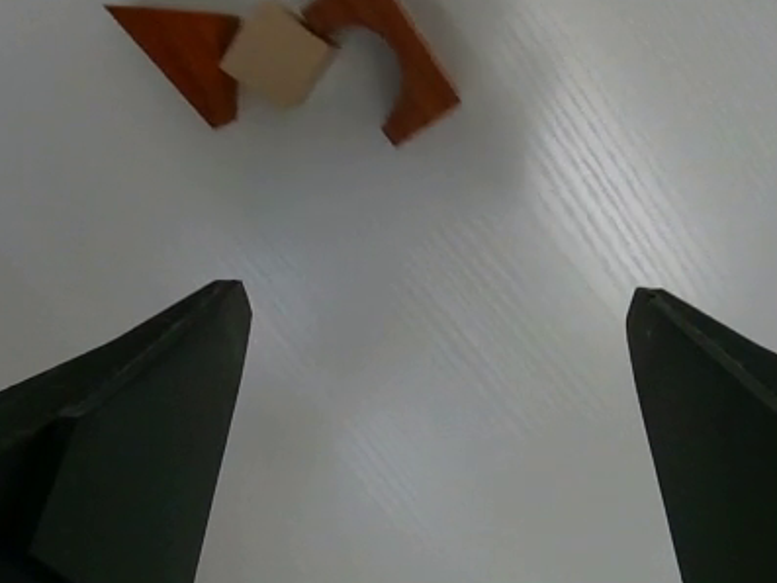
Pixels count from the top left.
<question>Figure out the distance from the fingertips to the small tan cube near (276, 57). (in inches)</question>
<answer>6.1 in</answer>
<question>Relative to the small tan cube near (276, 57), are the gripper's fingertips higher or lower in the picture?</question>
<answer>Lower</answer>
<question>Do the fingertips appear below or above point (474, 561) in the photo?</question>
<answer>Above</answer>
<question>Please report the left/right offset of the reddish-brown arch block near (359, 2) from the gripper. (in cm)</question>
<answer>Left: 2.6 cm</answer>
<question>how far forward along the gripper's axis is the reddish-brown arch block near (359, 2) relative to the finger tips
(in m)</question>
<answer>0.148 m</answer>
